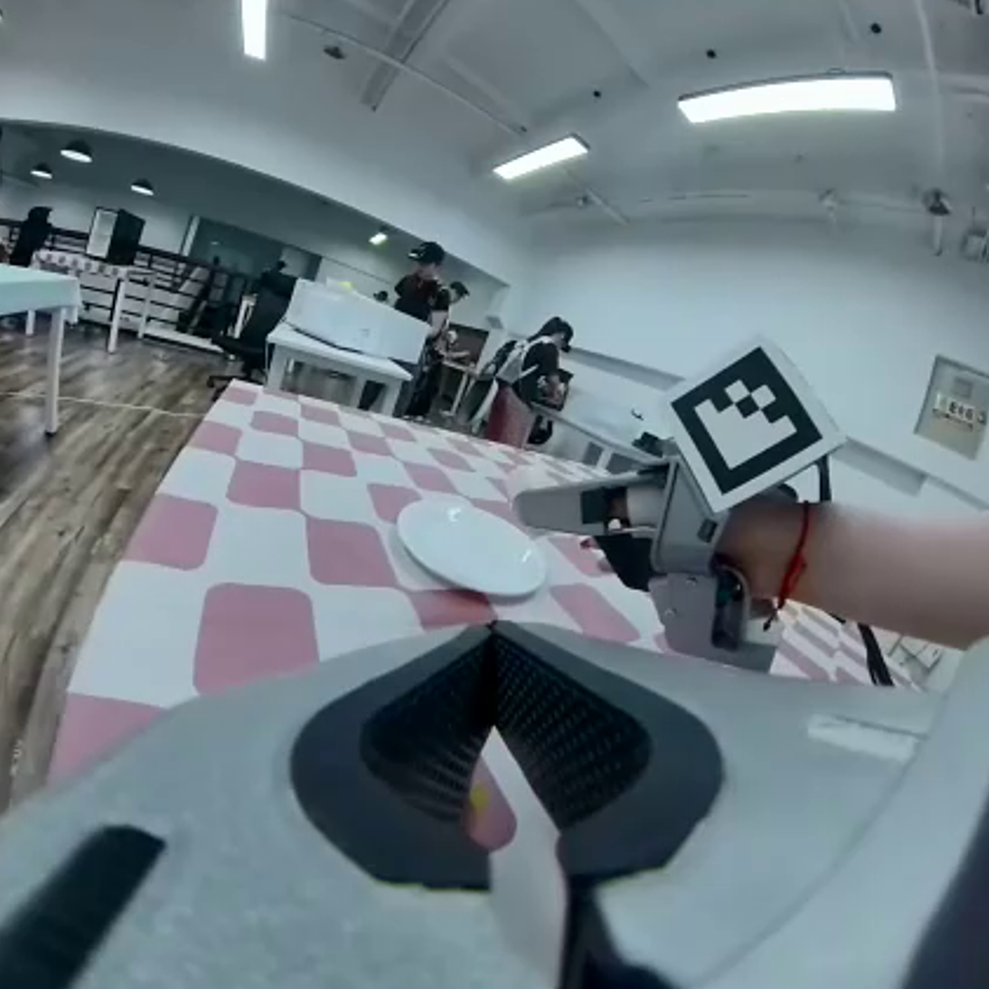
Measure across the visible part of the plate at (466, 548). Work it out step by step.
True size ≈ 14.8 cm
Edge pixels: (401, 516), (543, 583)
Size in pixels = sqrt((543 - 401)^2 + (583 - 516)^2) = 157 px
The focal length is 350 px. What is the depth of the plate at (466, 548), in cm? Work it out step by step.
Depth = focal length * true size / size in pixels = 350 * 14.8 / 157 = 33.0 cm
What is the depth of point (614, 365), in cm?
353.1
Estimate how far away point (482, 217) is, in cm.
430.9
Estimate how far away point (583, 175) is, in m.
3.170
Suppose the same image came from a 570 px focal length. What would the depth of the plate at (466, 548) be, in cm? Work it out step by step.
Depth = focal length * true size / size in pixels = 570 * 14.8 / 157 = 53.7 cm
